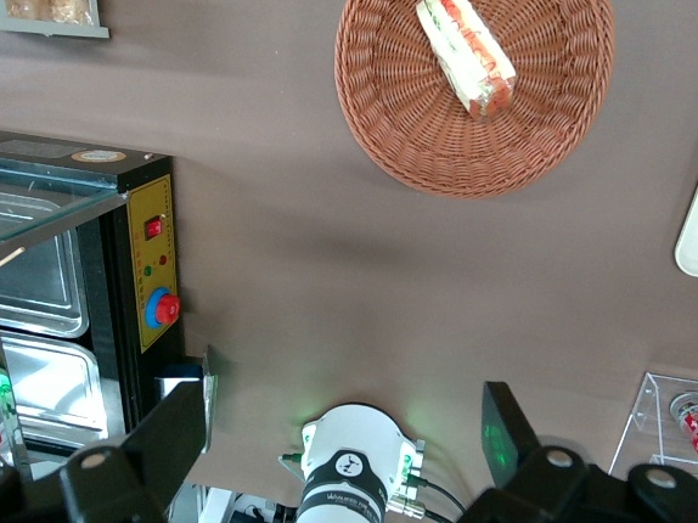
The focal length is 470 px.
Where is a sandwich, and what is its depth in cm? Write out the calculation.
Pixel: (467, 45)
Edge pixels: (442, 65), (489, 32)
Size in pixels = √((489 - 442)² + (65 - 32)²) = 57 px
Actual size ≈ 5.4 cm
Distance = focal length · actual size / size in pixels = 470 · 5.4 / 57 = 44.5 cm
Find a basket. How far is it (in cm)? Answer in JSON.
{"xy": [392, 123], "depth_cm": 57.6}
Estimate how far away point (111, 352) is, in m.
0.623
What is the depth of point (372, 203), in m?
0.634
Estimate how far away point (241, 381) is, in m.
0.776
